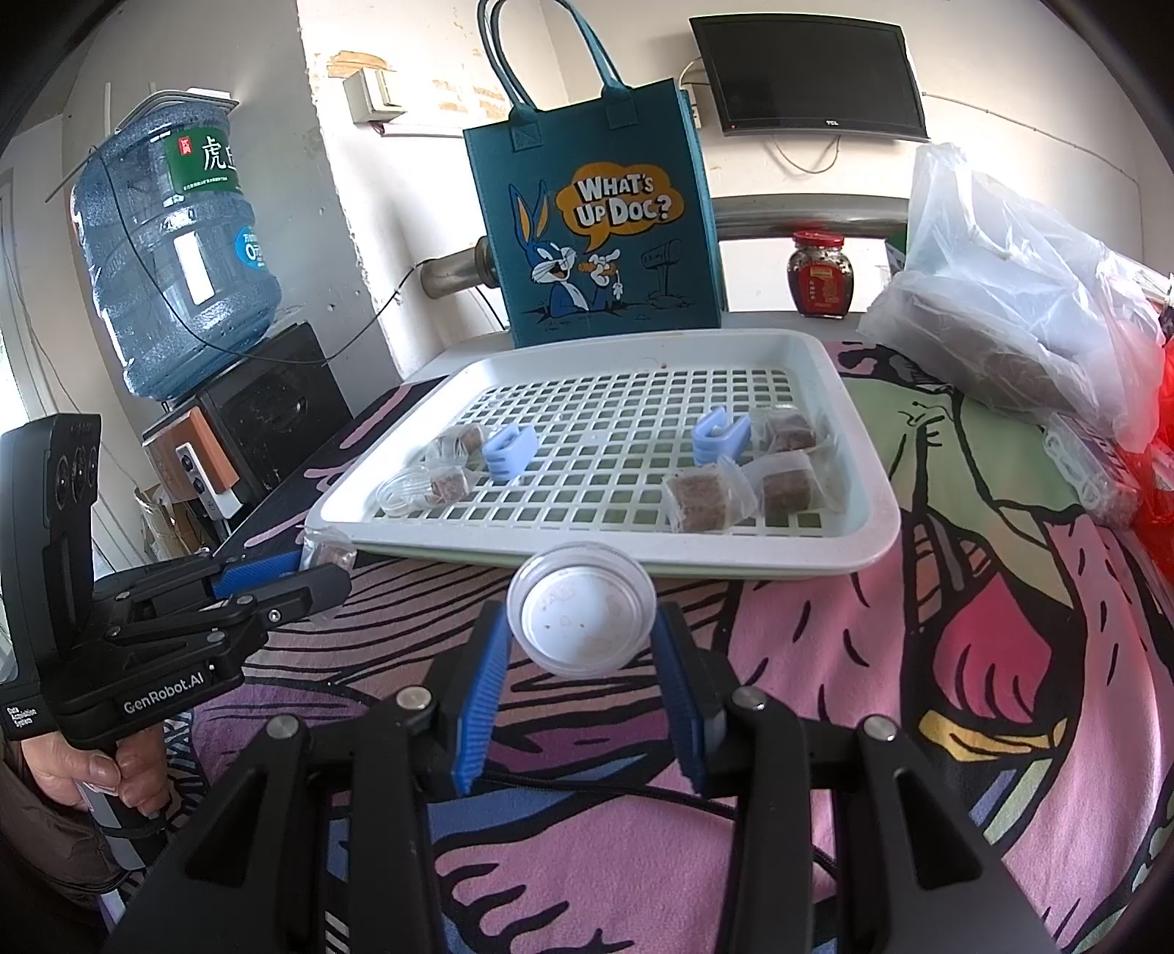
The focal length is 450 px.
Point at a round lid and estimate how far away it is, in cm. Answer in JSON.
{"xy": [821, 240], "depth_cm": 39.2}
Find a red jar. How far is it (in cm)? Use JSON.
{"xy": [821, 276], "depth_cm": 41.1}
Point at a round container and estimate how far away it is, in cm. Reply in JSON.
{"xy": [580, 604], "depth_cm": 12.7}
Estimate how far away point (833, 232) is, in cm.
41.2
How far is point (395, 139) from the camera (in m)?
0.484
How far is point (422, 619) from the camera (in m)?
0.208
